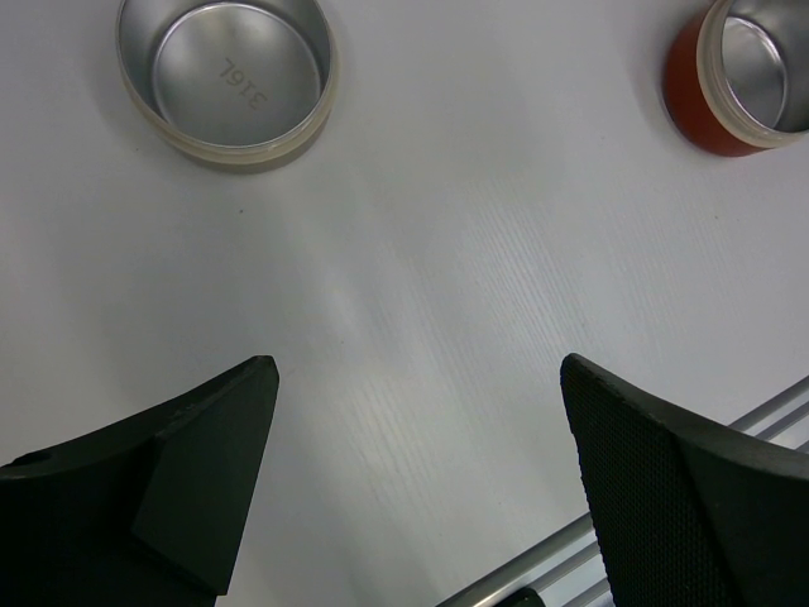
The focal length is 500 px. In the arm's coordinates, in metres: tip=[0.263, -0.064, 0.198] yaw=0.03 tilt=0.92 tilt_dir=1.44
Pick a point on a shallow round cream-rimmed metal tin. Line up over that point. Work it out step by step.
Shallow round cream-rimmed metal tin: pixel (231, 79)
Where the gripper would land: (361, 341)
Offset right in the picture ≈ -0.081 m
Offset up in the picture ≈ 0.165 m
Picture right, in the arm's axes = (cos(yaw), sin(yaw)) = (cos(0.03), sin(0.03)) = (1.000, 0.030)
Picture up, in the arm's axes = (-sin(yaw), cos(yaw)) = (-0.030, 1.000)
Move = offset right * picture right + offset up * picture up = -0.081 * (1.000, 0.030) + 0.165 * (-0.030, 1.000) = (-0.086, 0.163) m
Goal = tip + move = (0.263, -0.064) + (-0.086, 0.163) = (0.177, 0.099) m
Distance to move = sqrt((-0.086)^2 + 0.163^2) = 0.184 m
Lined up before moving (within 0.02 m)? 0.184 >= 0.02, so no
